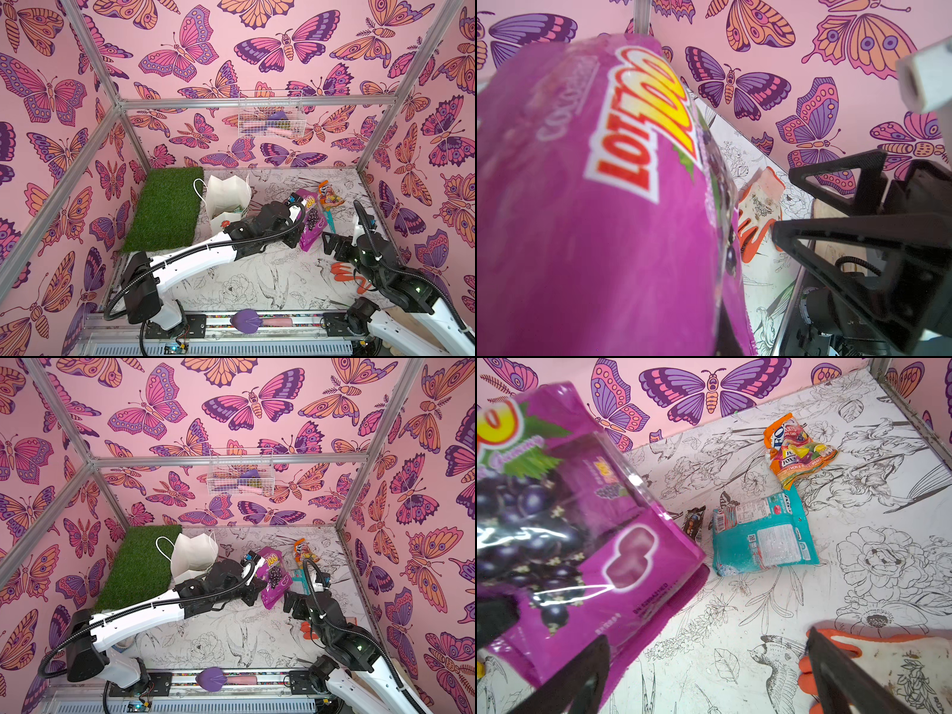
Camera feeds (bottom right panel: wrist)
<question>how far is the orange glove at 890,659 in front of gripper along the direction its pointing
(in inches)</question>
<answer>Approx. 3.2 inches.</answer>
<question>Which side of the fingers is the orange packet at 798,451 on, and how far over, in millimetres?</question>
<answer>Right by 162 millimetres.</answer>
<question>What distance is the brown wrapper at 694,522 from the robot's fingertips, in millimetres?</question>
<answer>Approx. 304 millimetres.</answer>
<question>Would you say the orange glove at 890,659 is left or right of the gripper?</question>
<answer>Right.</answer>
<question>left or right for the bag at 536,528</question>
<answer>Left.</answer>
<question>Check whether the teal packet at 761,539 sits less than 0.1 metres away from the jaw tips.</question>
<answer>No.</answer>
